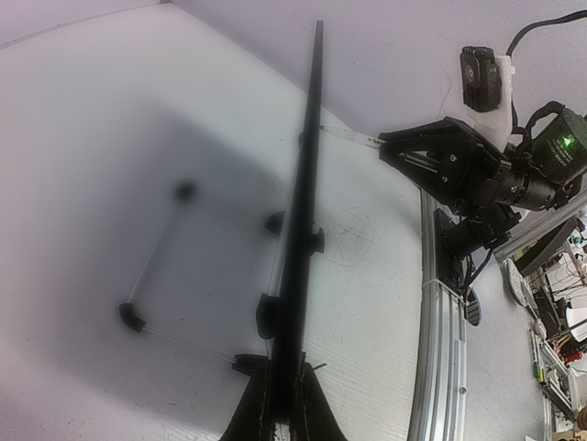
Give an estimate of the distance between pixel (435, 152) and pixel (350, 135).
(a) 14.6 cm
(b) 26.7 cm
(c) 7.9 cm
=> c
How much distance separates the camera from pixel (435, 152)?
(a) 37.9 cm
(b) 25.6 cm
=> b
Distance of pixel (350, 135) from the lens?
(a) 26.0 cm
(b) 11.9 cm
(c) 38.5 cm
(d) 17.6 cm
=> a
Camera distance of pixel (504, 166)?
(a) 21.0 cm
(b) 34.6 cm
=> a
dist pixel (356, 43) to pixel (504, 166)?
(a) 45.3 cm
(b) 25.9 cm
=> a
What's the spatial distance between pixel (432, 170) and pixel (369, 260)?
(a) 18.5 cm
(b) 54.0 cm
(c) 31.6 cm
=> a
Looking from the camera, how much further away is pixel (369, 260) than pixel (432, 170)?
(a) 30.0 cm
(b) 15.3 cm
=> b
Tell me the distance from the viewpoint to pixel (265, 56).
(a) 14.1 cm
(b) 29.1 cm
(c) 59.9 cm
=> c
